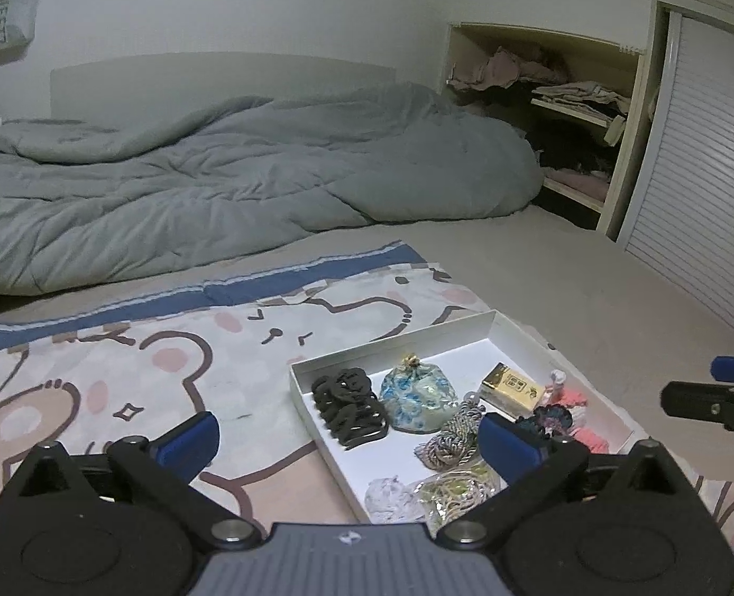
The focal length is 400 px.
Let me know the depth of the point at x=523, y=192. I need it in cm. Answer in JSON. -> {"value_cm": 111.4}
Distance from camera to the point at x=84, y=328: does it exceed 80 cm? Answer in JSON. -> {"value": false}
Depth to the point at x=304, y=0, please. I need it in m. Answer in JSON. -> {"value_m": 0.989}
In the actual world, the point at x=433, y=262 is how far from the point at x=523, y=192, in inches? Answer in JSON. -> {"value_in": 21.4}
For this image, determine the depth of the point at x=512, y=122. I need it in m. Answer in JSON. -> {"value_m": 1.323}
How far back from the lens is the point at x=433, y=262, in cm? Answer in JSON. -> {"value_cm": 78.2}
